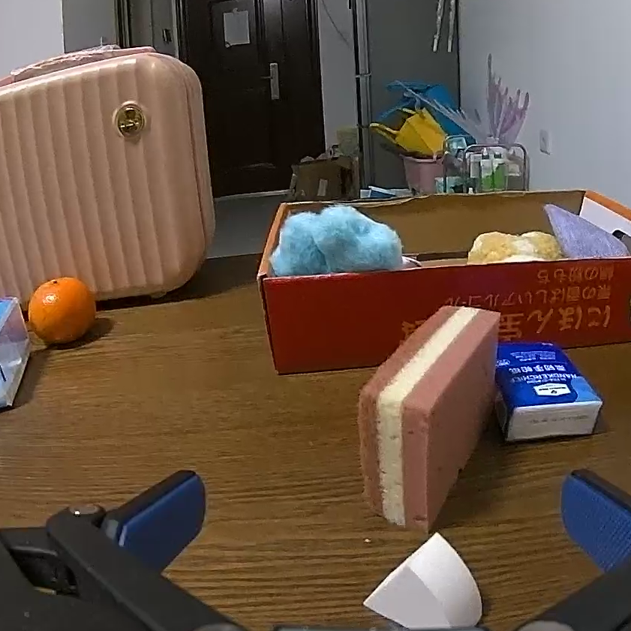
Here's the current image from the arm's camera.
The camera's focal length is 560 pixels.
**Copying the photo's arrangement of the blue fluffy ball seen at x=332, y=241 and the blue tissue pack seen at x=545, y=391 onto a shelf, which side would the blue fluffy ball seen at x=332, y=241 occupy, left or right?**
left

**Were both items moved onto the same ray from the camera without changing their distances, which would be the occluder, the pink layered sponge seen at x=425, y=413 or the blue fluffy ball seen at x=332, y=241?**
the pink layered sponge

